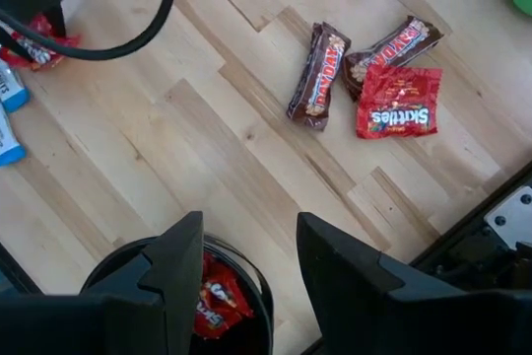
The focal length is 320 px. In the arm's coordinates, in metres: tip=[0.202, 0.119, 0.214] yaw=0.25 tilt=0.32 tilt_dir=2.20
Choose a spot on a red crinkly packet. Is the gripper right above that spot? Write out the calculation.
Red crinkly packet: pixel (401, 89)
Spot straight below the gripper: (264, 181)
Offset right in the picture ≈ 0.131 m
Offset up in the picture ≈ 0.092 m
Picture right, in the arm's axes = (cos(yaw), sin(yaw)) = (cos(0.25), sin(0.25)) = (0.969, 0.247)
Picture up, in the arm's axes = (-sin(yaw), cos(yaw)) = (-0.247, 0.969)
Move = offset right × picture right + offset up × picture up = 0.131 × (0.969, 0.247) + 0.092 × (-0.247, 0.969) = (0.104, 0.122) m
Goal = tip + move = (0.202, 0.119) + (0.104, 0.122) = (0.306, 0.241) m
Distance to move = √(0.104² + 0.122²) = 0.160 m
Lined up (within 0.02 m)? 0.160 ≥ 0.02, so no
